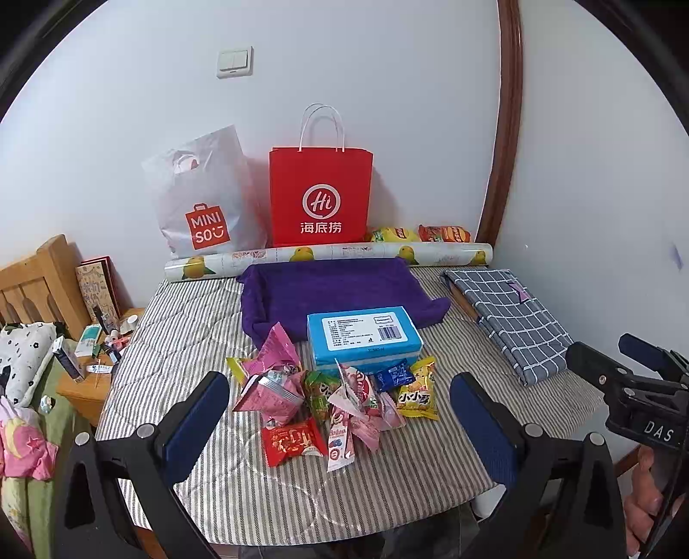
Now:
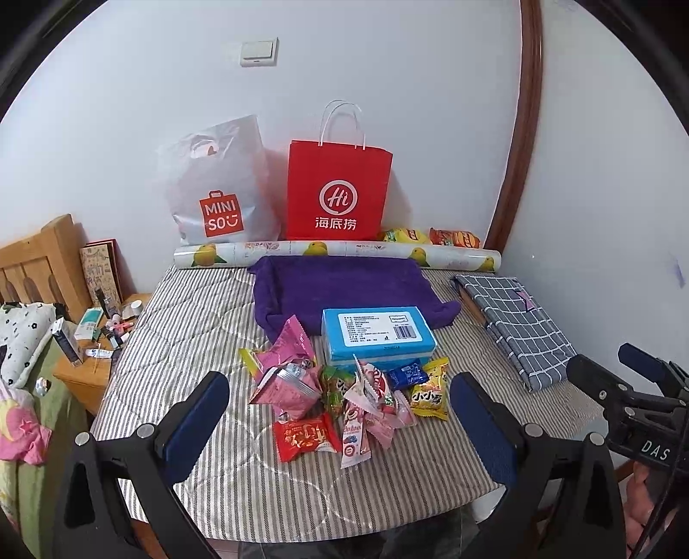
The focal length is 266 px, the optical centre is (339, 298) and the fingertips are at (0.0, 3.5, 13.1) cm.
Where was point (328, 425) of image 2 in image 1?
[314, 430]
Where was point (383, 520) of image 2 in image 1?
[371, 523]
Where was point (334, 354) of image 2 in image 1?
[318, 359]
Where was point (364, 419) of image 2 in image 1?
[350, 422]
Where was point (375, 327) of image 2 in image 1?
[359, 329]
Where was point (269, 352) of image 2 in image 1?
[255, 360]
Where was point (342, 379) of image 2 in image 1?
[325, 383]
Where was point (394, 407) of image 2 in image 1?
[379, 409]
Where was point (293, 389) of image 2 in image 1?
[275, 395]
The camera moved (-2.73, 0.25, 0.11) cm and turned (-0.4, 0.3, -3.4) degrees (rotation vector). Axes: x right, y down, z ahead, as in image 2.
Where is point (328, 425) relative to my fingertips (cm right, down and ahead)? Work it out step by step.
Same point in image 1: (314, 430)
Lens distortion: too large to triangulate
Depth by eye ≈ 28.6 cm
Right of the camera ≈ -1.3 cm
Down from the camera ≈ 15.0 cm
From the fingertips = (right, down, depth) - fingertips = (-1.3, 15.0, 28.6) - (0.0, 3.5, 13.1) = (-1.3, 11.5, 15.5) cm
Between the fingers? no
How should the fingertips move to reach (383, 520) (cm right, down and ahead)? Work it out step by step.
Same point in image 1: (371, 523)
Lens distortion: too large to triangulate
Depth by eye ≈ 20.7 cm
Right of the camera ≈ 4.6 cm
Down from the camera ≈ 23.9 cm
From the fingertips = (right, down, depth) - fingertips = (4.6, 23.9, 20.7) - (0.0, 3.5, 13.1) = (4.6, 20.4, 7.6) cm
Between the fingers? no
